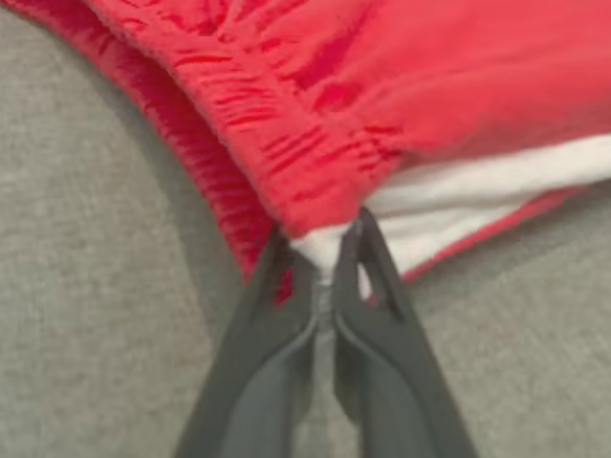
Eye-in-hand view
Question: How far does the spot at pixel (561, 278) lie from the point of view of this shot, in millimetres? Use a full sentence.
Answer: The depth of the spot at pixel (561, 278) is 155 millimetres.

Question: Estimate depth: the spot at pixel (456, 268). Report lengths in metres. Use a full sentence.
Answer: The estimated depth of the spot at pixel (456, 268) from the camera is 0.150 metres.

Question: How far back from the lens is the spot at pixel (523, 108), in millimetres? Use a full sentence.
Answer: The distance from the camera to the spot at pixel (523, 108) is 143 millimetres.

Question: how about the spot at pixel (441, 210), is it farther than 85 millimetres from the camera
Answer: Yes.

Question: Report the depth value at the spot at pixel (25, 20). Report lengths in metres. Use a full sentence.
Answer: The range from the camera to the spot at pixel (25, 20) is 0.184 metres.

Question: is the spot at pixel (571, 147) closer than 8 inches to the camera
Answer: Yes.

